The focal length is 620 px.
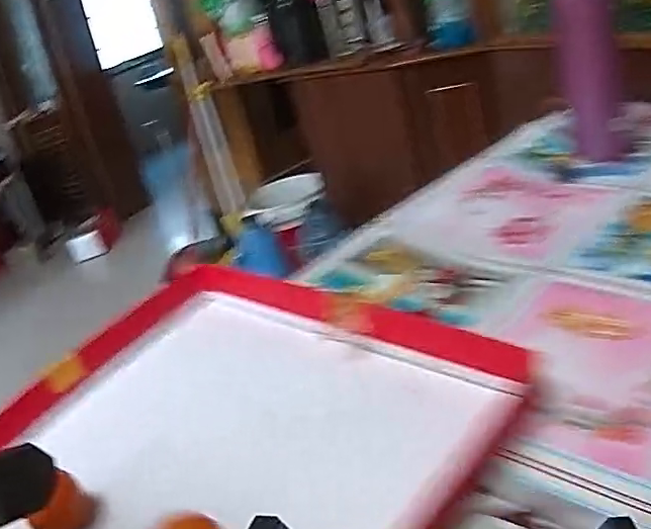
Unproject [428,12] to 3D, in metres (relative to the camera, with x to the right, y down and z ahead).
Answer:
(0.248, -0.686, 1.573)

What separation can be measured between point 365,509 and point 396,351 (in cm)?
10.7

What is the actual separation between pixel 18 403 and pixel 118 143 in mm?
3594

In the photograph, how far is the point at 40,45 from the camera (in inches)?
132.64

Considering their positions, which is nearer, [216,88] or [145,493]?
[145,493]

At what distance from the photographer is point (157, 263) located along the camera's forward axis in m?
2.854

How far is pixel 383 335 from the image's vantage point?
339 millimetres

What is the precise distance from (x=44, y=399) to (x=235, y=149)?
1985 mm

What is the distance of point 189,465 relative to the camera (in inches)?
11.71

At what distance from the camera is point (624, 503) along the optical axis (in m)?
0.212

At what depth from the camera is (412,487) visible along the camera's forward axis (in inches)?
9.88

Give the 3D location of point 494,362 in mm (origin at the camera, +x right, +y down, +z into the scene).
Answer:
(81, 47, 290)

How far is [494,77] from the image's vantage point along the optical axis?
4.943 ft

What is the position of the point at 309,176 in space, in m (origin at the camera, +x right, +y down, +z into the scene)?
(-0.058, -0.297, 2.100)

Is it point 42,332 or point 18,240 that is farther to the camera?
point 18,240

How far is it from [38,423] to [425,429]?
245mm

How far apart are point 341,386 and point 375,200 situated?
4.949 feet

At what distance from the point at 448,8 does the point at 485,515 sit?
1.465 metres

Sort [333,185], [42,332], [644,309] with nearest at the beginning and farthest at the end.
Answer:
1. [644,309]
2. [333,185]
3. [42,332]

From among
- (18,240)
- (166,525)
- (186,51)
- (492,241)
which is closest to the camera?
(166,525)

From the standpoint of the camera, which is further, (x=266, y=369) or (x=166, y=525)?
(x=266, y=369)

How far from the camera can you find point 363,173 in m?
1.788

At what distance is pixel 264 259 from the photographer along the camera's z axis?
1842 millimetres
